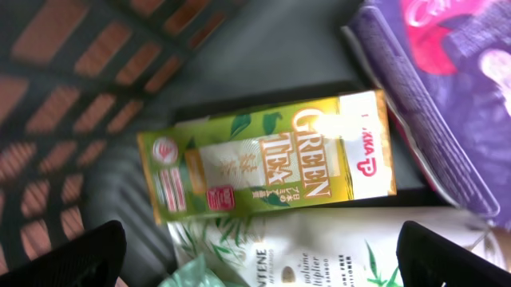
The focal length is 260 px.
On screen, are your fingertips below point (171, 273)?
no

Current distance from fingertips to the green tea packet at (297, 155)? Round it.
5 cm

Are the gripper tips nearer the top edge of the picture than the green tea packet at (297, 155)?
no

